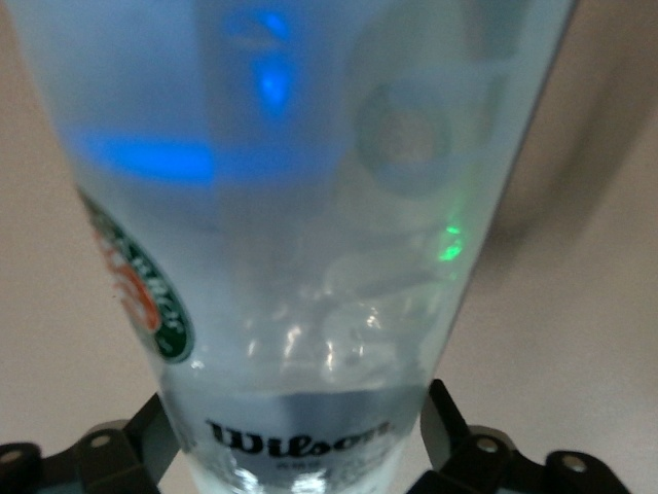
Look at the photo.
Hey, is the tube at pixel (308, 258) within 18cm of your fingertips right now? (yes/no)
yes
